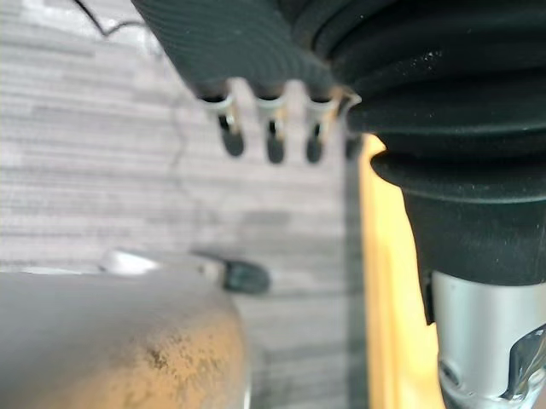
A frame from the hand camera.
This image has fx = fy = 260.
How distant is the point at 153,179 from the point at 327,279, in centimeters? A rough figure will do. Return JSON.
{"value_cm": 44}
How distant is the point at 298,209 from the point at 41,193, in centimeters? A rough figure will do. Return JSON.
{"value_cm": 51}
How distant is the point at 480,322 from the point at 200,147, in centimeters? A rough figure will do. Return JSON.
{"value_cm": 59}
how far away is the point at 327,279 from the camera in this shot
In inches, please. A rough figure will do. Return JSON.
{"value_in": 24}
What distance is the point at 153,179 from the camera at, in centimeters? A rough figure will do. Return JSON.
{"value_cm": 54}
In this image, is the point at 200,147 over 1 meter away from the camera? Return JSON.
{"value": false}
